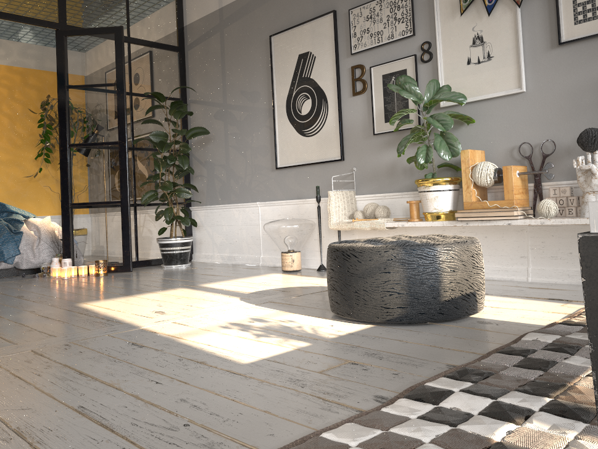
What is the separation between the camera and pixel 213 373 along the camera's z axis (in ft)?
5.82

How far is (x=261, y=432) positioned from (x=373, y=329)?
3.50 ft

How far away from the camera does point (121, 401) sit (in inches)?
61.1

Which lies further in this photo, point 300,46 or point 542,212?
point 300,46

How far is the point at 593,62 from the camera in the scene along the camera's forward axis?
119 inches

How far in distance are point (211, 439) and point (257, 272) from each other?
131 inches

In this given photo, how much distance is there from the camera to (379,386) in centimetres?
157

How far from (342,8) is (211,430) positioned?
3791 mm

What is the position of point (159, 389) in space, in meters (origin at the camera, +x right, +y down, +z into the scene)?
(-0.41, 0.48, 1.64)

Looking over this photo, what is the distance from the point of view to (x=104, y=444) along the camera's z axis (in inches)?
49.8

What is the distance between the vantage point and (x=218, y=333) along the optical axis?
2.35m

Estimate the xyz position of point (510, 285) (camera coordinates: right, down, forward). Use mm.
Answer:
(1244, 357, 3239)

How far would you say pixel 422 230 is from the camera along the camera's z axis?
3917 mm

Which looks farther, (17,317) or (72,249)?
(72,249)

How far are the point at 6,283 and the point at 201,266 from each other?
1.69 meters

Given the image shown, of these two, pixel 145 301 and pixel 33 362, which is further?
pixel 145 301

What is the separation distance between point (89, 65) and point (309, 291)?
326 centimetres

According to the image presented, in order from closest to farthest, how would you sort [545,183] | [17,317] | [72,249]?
[17,317] < [545,183] < [72,249]

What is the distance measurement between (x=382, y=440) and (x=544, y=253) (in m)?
2.54

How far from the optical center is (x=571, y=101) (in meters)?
3.13

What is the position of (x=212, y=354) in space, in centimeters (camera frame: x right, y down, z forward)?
(-31, 47, 201)

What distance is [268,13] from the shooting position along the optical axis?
498cm

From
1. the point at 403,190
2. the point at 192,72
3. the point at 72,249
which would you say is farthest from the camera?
the point at 192,72
